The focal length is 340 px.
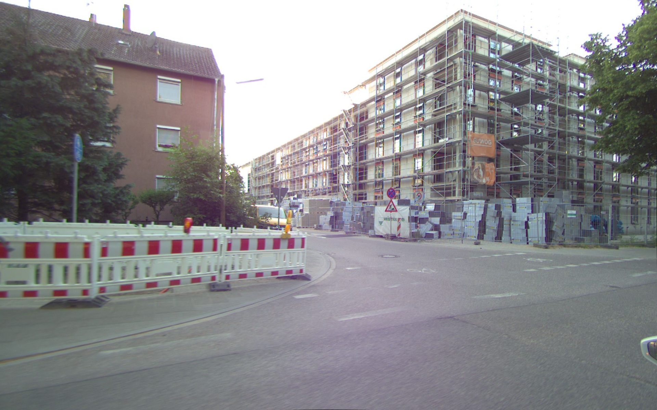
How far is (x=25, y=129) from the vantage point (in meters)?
8.69

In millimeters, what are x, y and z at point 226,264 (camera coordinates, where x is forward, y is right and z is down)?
(7068, -2199, 1151)

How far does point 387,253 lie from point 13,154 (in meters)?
11.1

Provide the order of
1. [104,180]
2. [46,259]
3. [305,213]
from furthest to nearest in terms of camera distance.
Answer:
[305,213], [104,180], [46,259]

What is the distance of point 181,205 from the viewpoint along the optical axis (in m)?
16.6

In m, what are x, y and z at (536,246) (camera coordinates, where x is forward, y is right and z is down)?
(14.97, 9.14, 1.67)

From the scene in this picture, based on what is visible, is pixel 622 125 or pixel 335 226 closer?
pixel 622 125

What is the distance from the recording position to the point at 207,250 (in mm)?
6825

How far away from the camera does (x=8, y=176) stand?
8.44 m

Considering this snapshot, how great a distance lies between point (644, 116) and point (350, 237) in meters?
15.8

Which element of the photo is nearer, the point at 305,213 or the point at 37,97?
the point at 37,97

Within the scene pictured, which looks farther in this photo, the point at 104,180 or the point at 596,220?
the point at 596,220

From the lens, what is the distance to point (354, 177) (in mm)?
39214

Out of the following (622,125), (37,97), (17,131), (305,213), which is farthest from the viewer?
(305,213)

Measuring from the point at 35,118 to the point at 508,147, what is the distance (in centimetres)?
2966

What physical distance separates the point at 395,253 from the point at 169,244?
849 centimetres

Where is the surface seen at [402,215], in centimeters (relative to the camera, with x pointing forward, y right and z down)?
(1918, 406, 42)

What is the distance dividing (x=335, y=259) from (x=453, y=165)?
15945 millimetres

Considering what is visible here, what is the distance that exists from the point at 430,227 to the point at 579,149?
22856 millimetres

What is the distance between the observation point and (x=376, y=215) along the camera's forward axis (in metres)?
21.4

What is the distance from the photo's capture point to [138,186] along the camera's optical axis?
1890cm

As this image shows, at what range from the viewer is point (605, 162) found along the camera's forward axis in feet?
115

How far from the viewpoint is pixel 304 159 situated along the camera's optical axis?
163 feet
